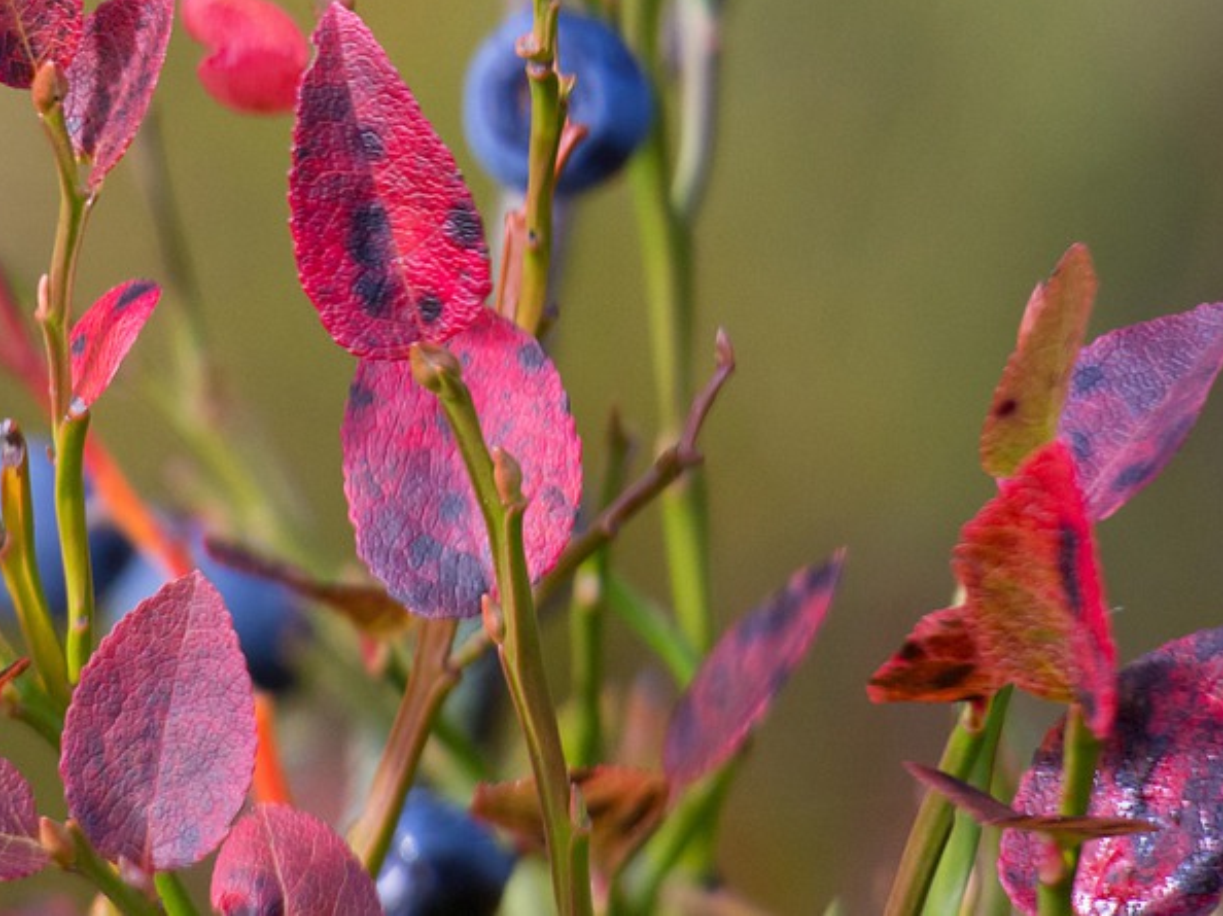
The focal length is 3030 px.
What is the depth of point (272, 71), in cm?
12.2
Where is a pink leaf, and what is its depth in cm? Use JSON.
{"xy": [379, 204], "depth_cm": 10.4}
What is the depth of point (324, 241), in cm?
10.3
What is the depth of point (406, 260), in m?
0.104
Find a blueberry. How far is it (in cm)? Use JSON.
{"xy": [587, 108], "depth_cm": 13.4}
